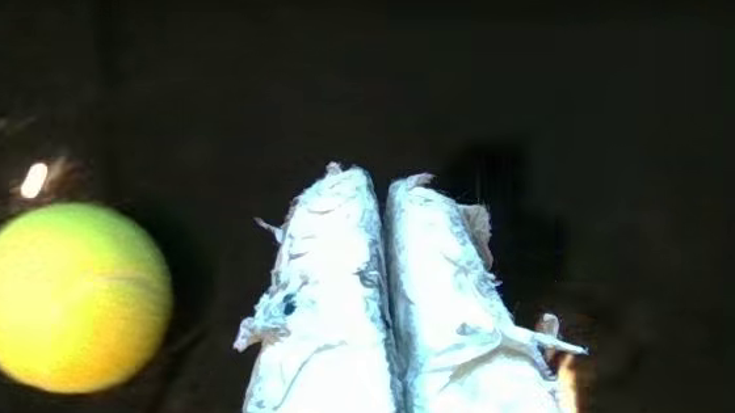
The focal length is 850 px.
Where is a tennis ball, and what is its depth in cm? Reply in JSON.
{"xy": [67, 291], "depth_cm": 26.8}
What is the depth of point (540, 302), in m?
0.299
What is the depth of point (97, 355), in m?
0.272
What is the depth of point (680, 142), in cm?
28.4
